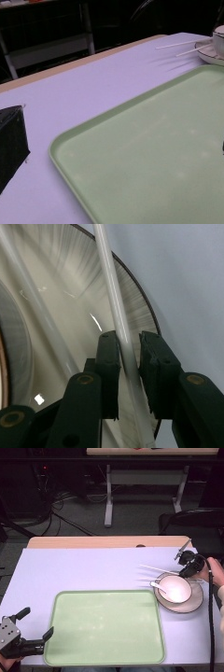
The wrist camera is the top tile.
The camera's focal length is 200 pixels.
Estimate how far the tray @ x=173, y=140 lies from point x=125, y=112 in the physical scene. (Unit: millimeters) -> About 93 millimetres, straight-line.
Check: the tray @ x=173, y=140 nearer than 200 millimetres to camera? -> No
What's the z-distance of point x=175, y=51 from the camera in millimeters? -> 553 millimetres from the camera.
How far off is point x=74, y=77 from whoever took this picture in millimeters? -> Looks like 462 millimetres.
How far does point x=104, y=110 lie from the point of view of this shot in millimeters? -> Around 342 millimetres.
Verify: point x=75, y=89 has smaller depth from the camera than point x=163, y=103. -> No
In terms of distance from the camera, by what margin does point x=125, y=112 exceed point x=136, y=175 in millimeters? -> Depth difference is 101 millimetres.
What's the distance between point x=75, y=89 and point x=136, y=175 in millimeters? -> Just about 246 millimetres.
